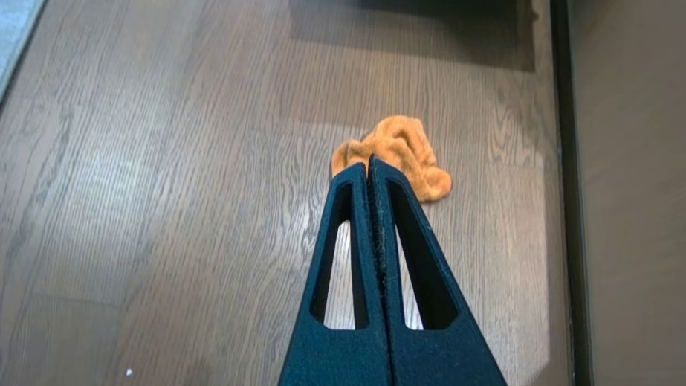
1. Point (30, 164) is how far from the camera, in millimeters? Answer in a sentence.
The depth is 706 millimetres.
2. What's the camera's distance to point (189, 213), in millimeters? Answer in a sentence.
That's 702 millimetres.
3. More than 730 millimetres between the camera and point (646, 383)?
No
4. What is the depth value of point (151, 175), in millimeters? Answer in a sentence.
Point (151, 175) sits about 718 millimetres away.
